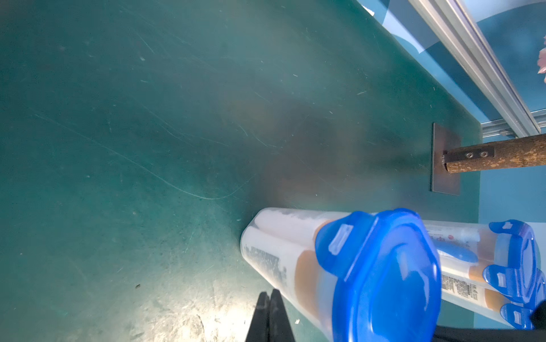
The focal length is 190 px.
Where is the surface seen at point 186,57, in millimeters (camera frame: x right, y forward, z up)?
(-78, 181, 113)

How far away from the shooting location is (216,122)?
19.4 centimetres

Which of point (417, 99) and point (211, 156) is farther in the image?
point (417, 99)

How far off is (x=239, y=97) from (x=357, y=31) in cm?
23.2

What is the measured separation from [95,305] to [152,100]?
16.3 cm

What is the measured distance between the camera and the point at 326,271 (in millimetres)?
94

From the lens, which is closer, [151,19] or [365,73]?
[151,19]

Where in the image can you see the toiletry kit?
[283, 228]

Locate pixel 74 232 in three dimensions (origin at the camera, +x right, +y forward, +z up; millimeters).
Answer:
(-147, 145, -34)

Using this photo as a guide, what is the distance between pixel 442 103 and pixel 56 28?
61.8 cm

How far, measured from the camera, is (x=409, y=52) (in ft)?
1.190

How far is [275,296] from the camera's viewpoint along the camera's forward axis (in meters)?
0.084

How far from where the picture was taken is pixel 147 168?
16.7cm

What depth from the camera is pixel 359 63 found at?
29.6cm

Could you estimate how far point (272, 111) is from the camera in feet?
0.735

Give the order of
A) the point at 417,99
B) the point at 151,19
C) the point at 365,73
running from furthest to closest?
the point at 417,99
the point at 365,73
the point at 151,19

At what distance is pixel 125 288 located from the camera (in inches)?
6.26
